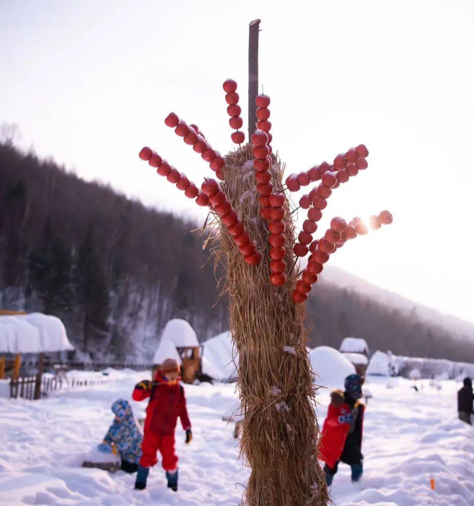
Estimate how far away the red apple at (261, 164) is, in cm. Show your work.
Edges: (253, 164), (270, 164)
Physical size ~ 9.0 cm
Apparent size = 270 - 253 = 17 px
Focal length ~ 420 px
Depth = focal length * physical size / apparent size = 420 * 9.0 / 17 = 222.4 cm
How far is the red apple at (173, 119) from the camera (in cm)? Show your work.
Edges: (177, 115), (166, 126)
Physical size ~ 8.2 cm
Apparent size = sqrt((177 - 166)**2 + (126 - 115)**2) = 16 px
Depth = focal length * physical size / apparent size = 420 * 8.2 / 16 = 215.2 cm
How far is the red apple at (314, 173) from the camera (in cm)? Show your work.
Edges: (312, 167), (317, 180)
Physical size ~ 9.1 cm
Apparent size = sqrt((317 - 312)**2 + (180 - 167)**2) = 14 px
Depth = focal length * physical size / apparent size = 420 * 9.1 / 14 = 273.0 cm
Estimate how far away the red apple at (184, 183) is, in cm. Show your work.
Edges: (186, 175), (180, 189)
Physical size ~ 9.0 cm
Apparent size = sqrt((186 - 180)**2 + (189 - 175)**2) = 15 px
Depth = focal length * physical size / apparent size = 420 * 9.0 / 15 = 252.0 cm
